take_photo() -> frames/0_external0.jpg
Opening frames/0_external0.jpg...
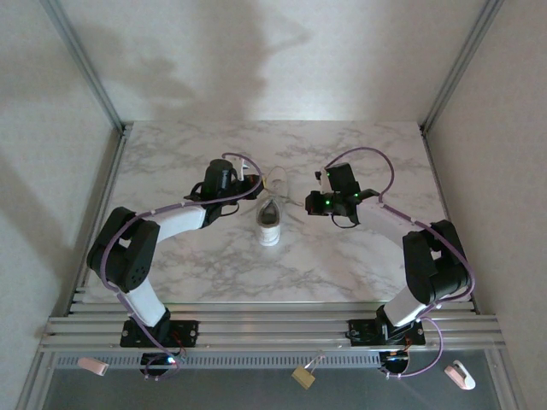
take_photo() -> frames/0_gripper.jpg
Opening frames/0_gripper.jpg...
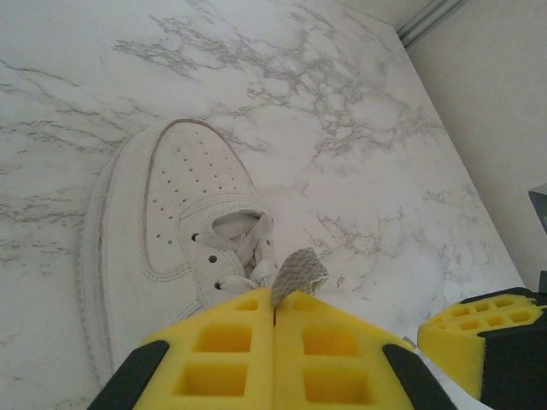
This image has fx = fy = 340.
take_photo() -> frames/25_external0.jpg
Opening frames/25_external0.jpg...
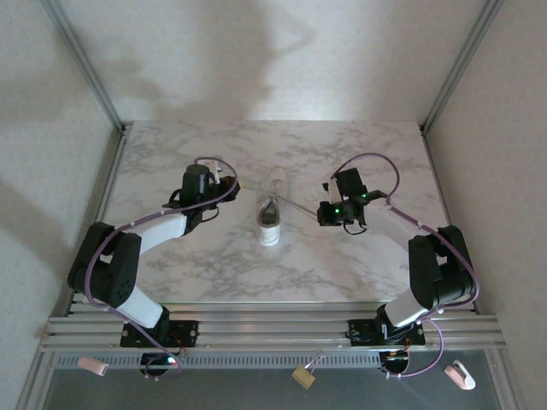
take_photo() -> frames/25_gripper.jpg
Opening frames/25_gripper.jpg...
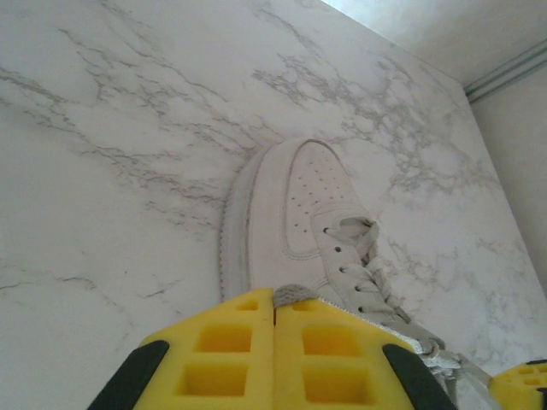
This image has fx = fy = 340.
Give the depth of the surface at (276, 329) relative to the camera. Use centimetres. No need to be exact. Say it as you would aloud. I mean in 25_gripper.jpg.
Seven centimetres.
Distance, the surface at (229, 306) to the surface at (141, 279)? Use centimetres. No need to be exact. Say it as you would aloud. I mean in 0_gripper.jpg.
Nine centimetres.
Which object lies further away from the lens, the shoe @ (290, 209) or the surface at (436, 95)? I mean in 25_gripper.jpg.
The surface at (436, 95).
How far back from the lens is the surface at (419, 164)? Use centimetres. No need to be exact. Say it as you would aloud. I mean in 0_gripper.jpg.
Forty-eight centimetres.
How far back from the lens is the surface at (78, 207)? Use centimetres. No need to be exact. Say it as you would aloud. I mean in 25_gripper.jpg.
Nineteen centimetres.
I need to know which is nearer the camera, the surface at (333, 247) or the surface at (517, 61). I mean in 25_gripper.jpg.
The surface at (333, 247).
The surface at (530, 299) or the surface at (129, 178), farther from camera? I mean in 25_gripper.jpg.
The surface at (530, 299).
